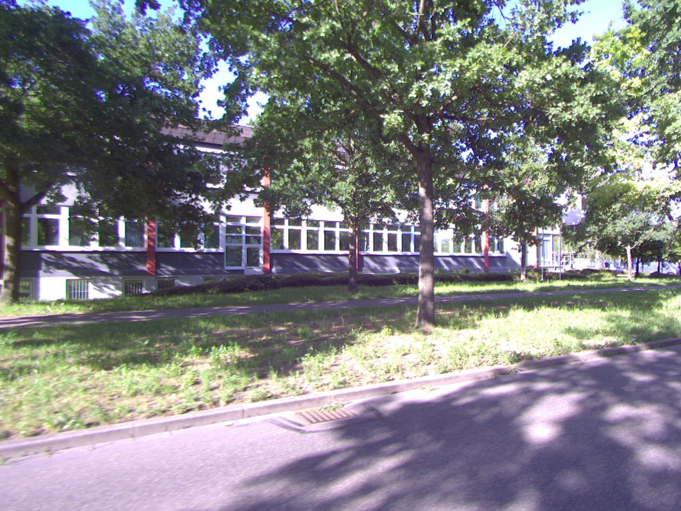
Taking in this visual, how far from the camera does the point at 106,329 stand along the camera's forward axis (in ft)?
29.1

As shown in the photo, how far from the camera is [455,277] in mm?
25680

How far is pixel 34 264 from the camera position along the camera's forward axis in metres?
20.9

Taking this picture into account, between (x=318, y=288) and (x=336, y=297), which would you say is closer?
(x=336, y=297)

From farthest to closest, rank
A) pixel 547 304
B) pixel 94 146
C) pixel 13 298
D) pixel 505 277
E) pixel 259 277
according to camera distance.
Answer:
pixel 505 277
pixel 259 277
pixel 13 298
pixel 547 304
pixel 94 146

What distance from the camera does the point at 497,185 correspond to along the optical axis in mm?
11852

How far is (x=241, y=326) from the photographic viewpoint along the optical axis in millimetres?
9372

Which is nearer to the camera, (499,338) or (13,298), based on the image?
(499,338)

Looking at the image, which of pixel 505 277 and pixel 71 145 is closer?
pixel 71 145

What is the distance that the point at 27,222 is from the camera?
67.9ft

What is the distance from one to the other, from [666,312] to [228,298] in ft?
40.7

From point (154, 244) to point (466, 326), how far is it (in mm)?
18609

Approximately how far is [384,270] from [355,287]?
5.66 meters

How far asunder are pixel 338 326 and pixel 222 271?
16.8 metres

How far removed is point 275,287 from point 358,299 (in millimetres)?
5142

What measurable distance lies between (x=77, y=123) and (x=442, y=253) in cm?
2524

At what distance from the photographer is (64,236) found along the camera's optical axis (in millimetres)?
21439

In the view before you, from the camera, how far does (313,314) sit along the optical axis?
1114 centimetres

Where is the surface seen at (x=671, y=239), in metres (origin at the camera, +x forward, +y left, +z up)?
(33.21, -26.06, 1.16)

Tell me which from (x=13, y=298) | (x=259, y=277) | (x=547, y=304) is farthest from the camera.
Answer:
(x=259, y=277)

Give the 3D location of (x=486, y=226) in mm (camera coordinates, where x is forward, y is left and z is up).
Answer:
(28291, -9526, 1801)

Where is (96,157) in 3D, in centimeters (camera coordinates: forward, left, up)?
(1204, 634, 245)

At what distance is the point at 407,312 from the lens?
1095 centimetres
